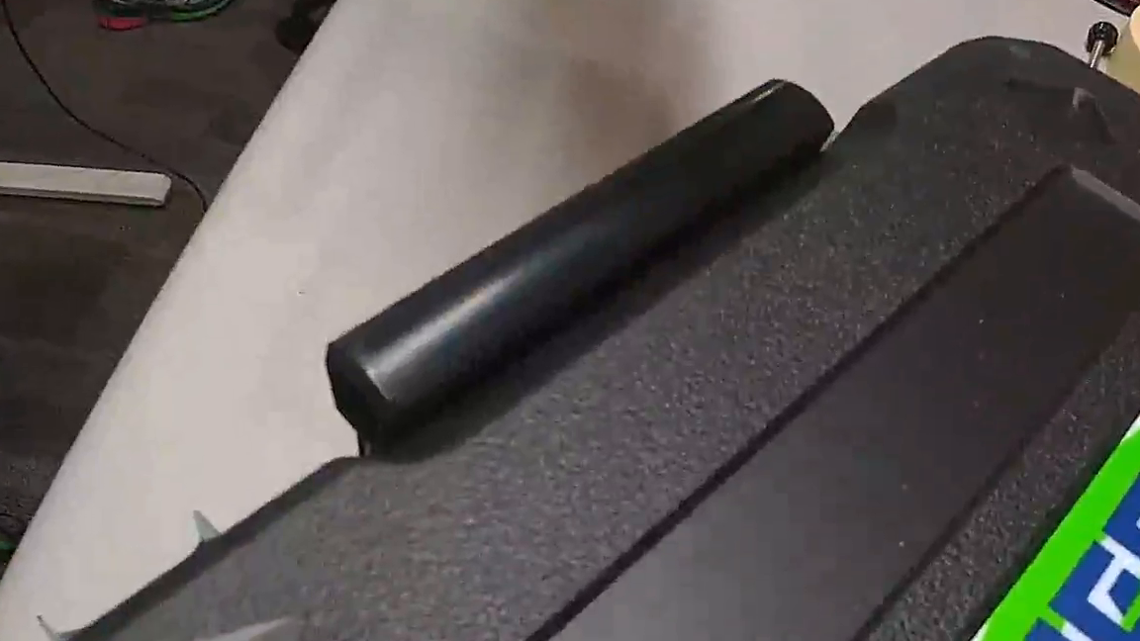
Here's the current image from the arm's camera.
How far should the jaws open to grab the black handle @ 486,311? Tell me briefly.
In reality, the black handle @ 486,311 is 1.6 cm wide.
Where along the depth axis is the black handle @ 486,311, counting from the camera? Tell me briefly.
The estimated depth of the black handle @ 486,311 from the camera is 14.5 cm.
